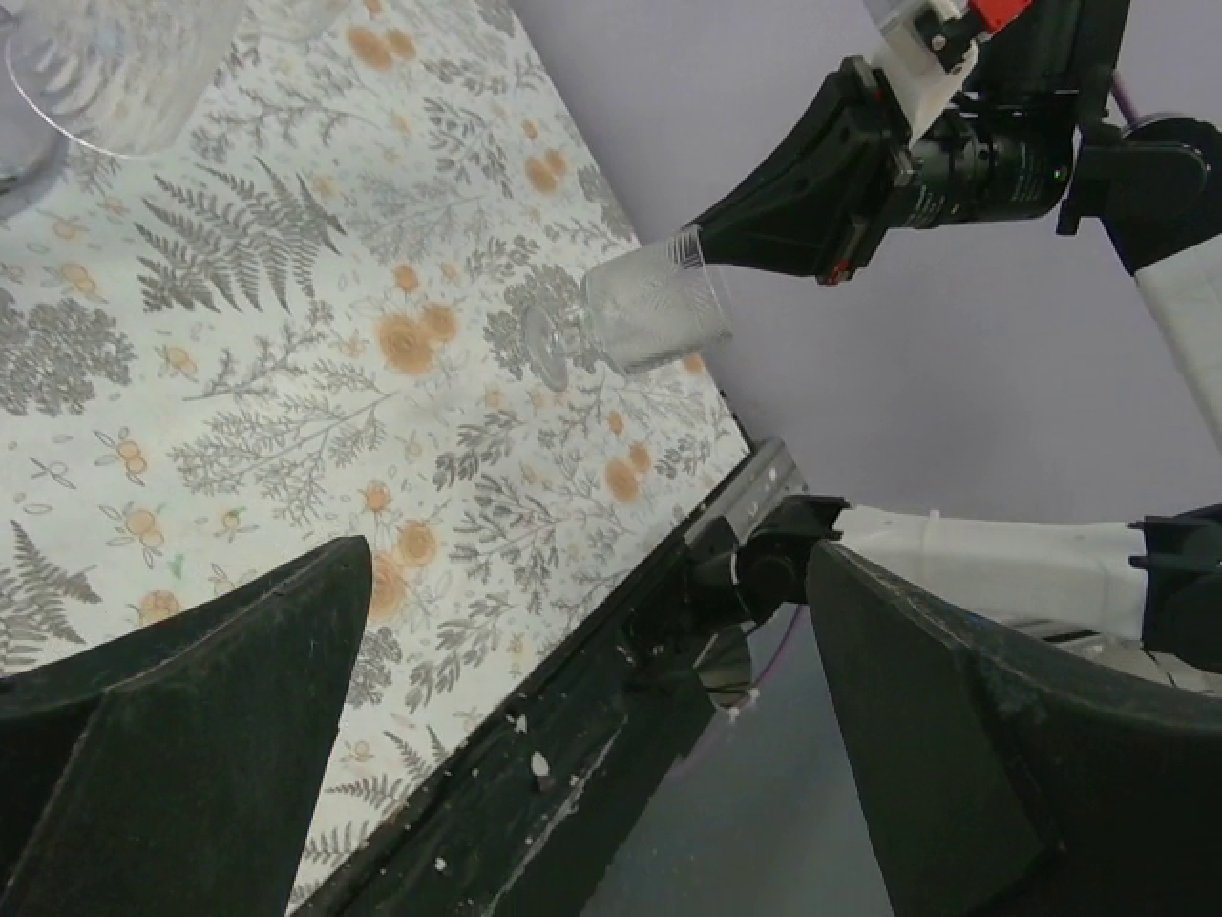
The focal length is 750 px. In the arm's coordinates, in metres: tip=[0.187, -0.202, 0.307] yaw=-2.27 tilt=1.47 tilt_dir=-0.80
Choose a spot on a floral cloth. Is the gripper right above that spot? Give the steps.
Floral cloth: pixel (260, 352)
Spot straight below the gripper: (109, 744)
Offset right in the image ≈ 0.010 m
Offset up in the image ≈ 0.218 m
Image right, in the arm's axes = (cos(yaw), sin(yaw)) = (cos(-2.27), sin(-2.27)) = (-0.644, -0.765)
Image up, in the arm's axes = (-sin(yaw), cos(yaw)) = (0.765, -0.644)
Move = offset right × image right + offset up × image up = 0.010 × (-0.644, -0.765) + 0.218 × (0.765, -0.644) = (0.160, -0.148) m
Target = tip + move = (0.187, -0.202) + (0.160, -0.148) = (0.347, -0.350) m
Distance to move = √(0.160² + (-0.148)²) = 0.218 m
Lined up (within 0.02 m)? 0.218 ≥ 0.02, so no
